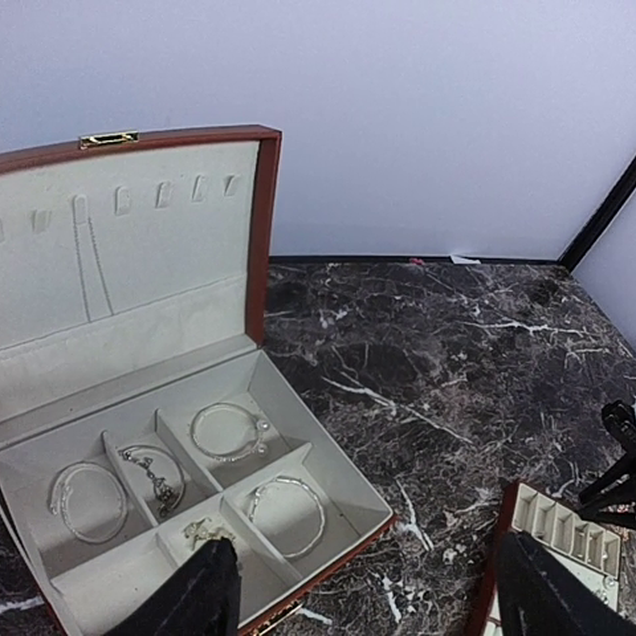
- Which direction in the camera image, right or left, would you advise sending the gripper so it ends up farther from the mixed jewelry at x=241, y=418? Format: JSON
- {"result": "right"}
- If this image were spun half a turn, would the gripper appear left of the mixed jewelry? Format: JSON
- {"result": "yes"}
